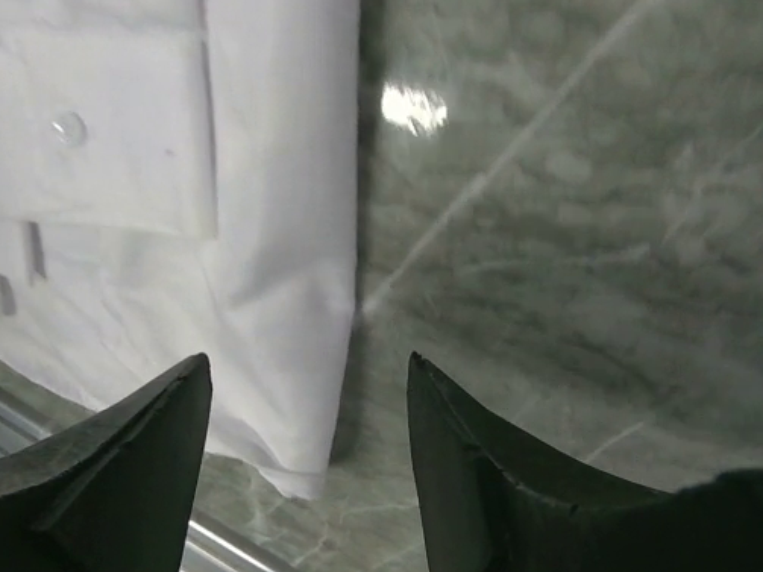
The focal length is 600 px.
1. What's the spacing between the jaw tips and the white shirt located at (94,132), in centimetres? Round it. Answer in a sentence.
The gap from the gripper tips to the white shirt located at (94,132) is around 10 centimetres.
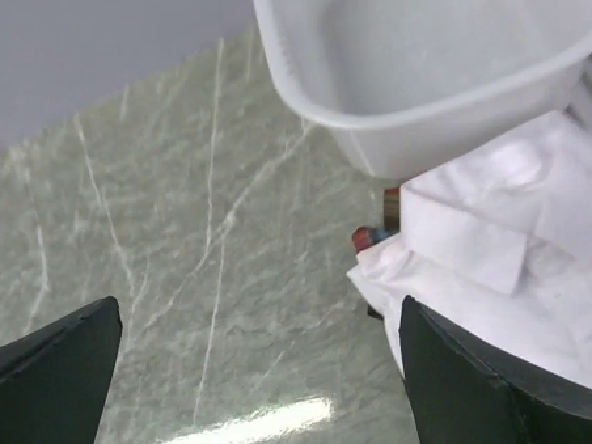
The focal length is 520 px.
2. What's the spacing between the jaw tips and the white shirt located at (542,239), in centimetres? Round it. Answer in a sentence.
The gap from the gripper tips to the white shirt located at (542,239) is around 32 centimetres.
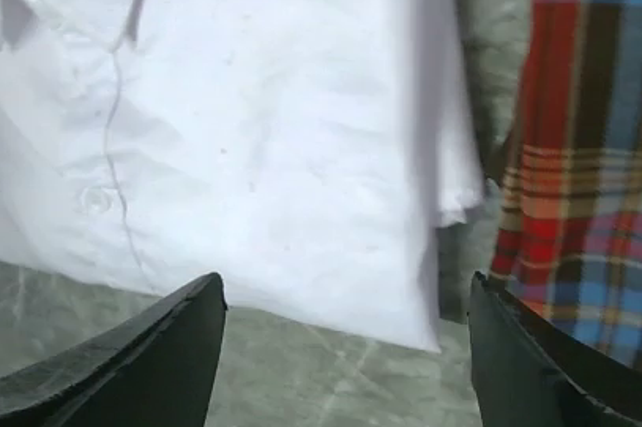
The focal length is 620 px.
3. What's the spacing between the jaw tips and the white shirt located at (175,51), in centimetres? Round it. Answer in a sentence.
The gap from the gripper tips to the white shirt located at (175,51) is around 12 centimetres.
